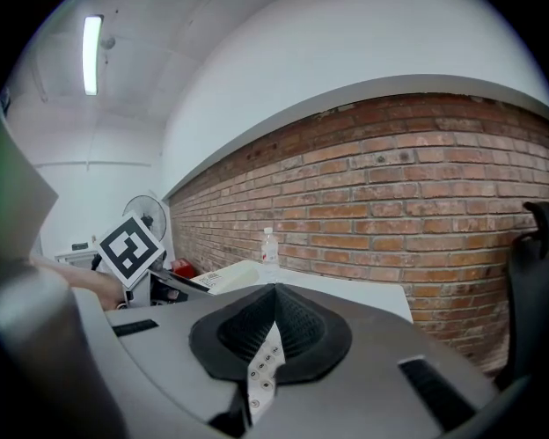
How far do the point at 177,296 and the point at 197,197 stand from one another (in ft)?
4.346

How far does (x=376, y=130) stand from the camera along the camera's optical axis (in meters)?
0.362

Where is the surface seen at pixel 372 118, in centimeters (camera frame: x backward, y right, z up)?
(-35.9, 36.8, 38.1)

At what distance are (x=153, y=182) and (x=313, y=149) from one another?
118.79 inches

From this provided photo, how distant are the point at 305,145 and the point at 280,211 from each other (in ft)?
1.074

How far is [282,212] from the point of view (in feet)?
2.085

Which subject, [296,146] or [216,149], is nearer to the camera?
[296,146]

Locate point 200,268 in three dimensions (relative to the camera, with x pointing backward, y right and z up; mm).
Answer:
(-1375, -860, -571)

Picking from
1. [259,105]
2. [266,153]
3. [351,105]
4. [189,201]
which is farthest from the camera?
[189,201]

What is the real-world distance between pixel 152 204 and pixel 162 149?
1.248 m

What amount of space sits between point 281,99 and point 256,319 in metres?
0.644

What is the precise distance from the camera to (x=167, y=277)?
0.465 feet

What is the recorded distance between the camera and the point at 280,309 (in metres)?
0.095

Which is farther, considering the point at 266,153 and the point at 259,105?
the point at 266,153

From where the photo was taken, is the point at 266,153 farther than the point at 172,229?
No

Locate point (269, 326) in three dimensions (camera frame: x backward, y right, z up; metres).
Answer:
(-0.094, -0.004, -0.091)

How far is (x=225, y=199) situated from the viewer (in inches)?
36.27

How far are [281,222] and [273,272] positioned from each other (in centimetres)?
24.5

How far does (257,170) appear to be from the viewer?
71.5cm

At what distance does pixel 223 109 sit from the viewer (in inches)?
25.93

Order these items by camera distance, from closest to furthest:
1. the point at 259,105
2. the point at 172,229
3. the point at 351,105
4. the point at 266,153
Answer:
the point at 351,105 → the point at 259,105 → the point at 266,153 → the point at 172,229

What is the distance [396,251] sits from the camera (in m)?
0.363

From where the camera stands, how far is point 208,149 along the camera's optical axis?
30.49 inches
